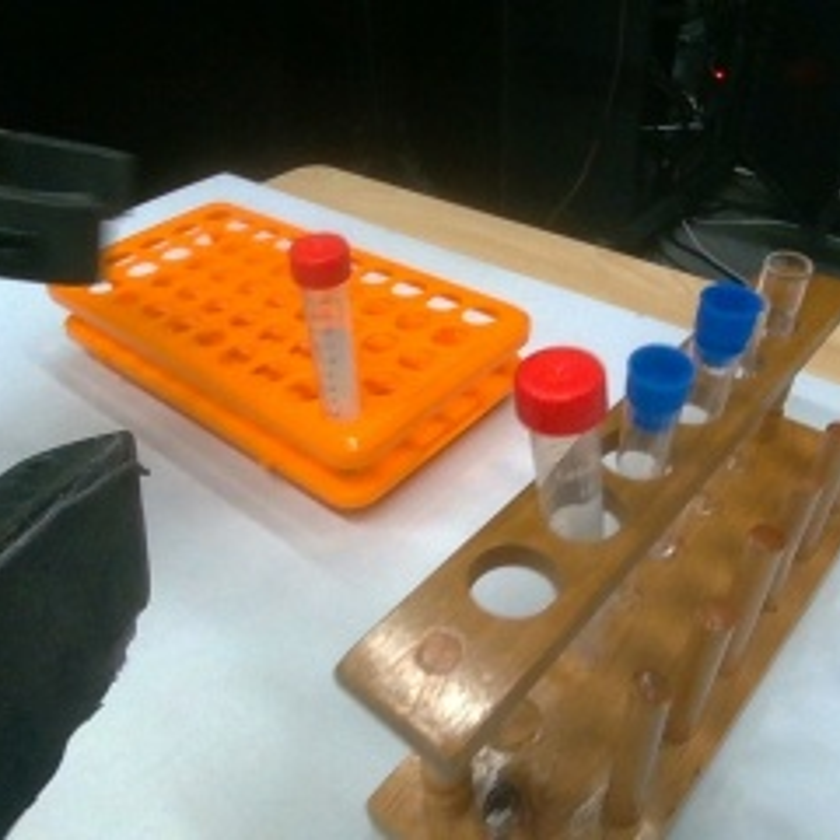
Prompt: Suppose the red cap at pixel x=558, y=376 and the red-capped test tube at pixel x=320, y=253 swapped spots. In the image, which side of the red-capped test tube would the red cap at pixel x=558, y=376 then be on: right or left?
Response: Left

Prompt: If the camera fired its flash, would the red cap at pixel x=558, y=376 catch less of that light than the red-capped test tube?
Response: No

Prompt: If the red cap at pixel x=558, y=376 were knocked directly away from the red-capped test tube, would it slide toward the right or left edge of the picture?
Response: Right

